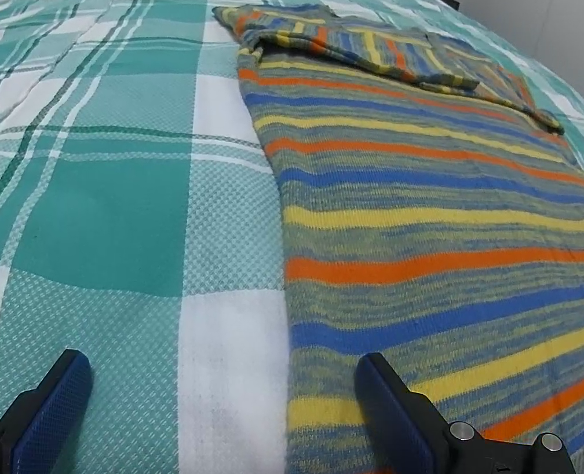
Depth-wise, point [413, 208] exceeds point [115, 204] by three centimetres.
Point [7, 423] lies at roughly five centimetres from the camera.
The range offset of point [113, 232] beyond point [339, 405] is two centimetres.
